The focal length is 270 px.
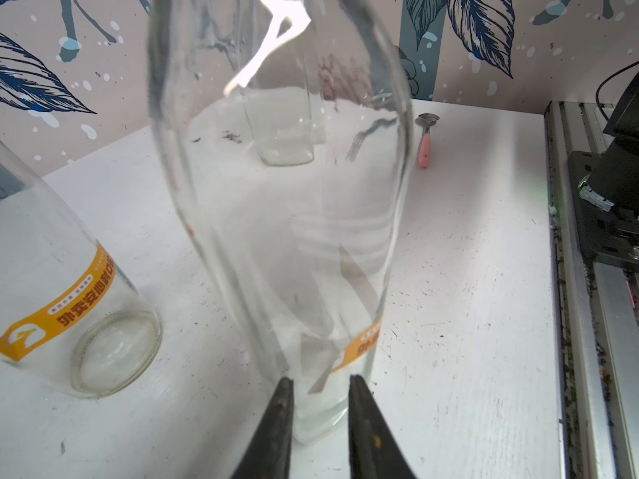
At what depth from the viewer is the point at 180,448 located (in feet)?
0.596

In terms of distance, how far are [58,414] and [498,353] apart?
334 mm

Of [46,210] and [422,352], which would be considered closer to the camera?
[46,210]

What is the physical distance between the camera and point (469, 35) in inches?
20.01

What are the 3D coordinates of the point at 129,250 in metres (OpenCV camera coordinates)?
(-0.221, 0.012, 0.313)

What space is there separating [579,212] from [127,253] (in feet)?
1.669

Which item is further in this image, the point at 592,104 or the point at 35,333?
the point at 592,104

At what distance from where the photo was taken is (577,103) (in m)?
0.499

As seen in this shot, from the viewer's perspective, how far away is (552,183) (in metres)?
0.350

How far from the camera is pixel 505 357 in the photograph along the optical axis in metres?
0.208

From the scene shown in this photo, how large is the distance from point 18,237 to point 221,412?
0.503ft

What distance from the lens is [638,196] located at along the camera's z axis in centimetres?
27.3

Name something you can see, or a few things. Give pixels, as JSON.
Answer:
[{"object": "bottle", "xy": [282, 232]}]

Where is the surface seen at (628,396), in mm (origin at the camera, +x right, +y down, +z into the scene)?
(212, 101, 186)

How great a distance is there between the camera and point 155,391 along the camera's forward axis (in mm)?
207

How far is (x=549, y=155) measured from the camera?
0.401 m

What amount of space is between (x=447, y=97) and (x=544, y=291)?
497 millimetres
